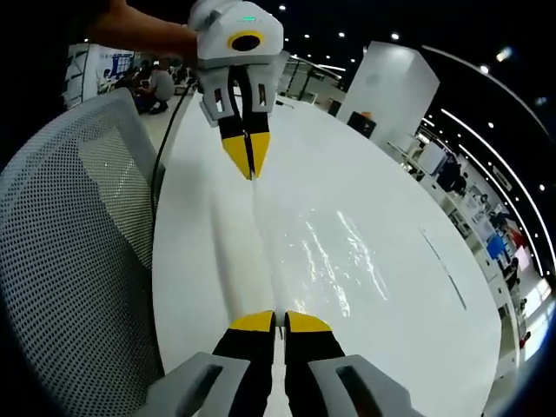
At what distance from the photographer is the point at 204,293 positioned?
149 mm

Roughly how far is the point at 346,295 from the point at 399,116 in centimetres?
249.2

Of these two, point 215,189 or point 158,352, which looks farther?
point 215,189

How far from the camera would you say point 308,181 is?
0.345m

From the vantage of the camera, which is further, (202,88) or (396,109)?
(396,109)

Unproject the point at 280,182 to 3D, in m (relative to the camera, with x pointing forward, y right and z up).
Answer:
(0.309, 0.002, 0.065)

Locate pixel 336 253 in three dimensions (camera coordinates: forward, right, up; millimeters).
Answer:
(238, 79, -45)

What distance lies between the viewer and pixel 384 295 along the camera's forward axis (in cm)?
21.1

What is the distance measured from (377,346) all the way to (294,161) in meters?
0.370

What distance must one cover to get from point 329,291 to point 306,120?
755 millimetres

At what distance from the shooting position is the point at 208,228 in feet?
0.650

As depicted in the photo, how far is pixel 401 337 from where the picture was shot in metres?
0.169

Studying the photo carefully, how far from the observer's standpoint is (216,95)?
0.146m

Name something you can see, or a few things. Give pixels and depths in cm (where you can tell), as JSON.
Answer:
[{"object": "bag", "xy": [330, 252], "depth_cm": 23.6}, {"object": "mesh chair", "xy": [78, 261]}, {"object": "counter", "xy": [417, 347]}]

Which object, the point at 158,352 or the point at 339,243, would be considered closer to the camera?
the point at 158,352

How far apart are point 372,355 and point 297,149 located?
447mm

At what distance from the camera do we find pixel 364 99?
178.9 centimetres

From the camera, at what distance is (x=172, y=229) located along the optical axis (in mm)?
179
